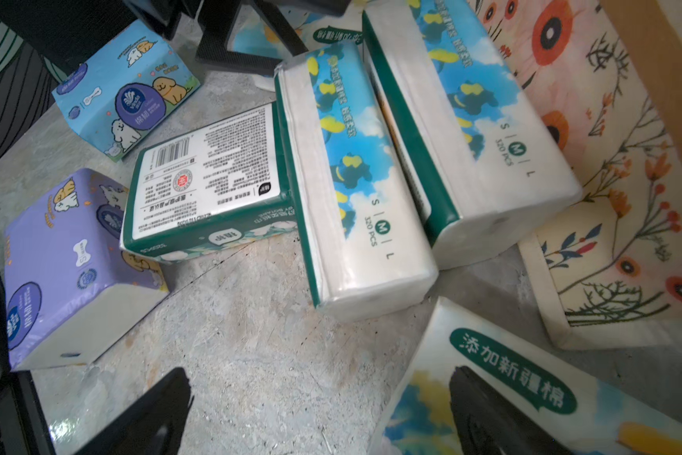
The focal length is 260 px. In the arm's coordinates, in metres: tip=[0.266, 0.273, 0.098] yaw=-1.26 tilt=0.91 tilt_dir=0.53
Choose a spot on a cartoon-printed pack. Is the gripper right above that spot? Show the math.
Cartoon-printed pack: at (123, 90)
Going straight down, the gripper lands at: (352, 370)
Gap right in the picture ≈ -0.220 m
Gap up in the picture ≈ 0.243 m
Picture right, in the arm's axes = (cos(yaw), sin(yaw)) = (cos(-1.26), sin(-1.26)) = (0.306, -0.952)
Picture up, in the arm's axes = (-sin(yaw), cos(yaw)) = (0.952, 0.306)
Move = gap right * picture right + gap up * picture up = -0.220 * (0.306, -0.952) + 0.243 * (0.952, 0.306) = (0.164, 0.284) m
Goal = tip + move = (0.266, 0.273) + (0.164, 0.284) = (0.430, 0.557) m
Distance to move = sqrt(0.164^2 + 0.284^2) = 0.328 m
Lined up (within 0.02 m)? 0.328 >= 0.02, so no
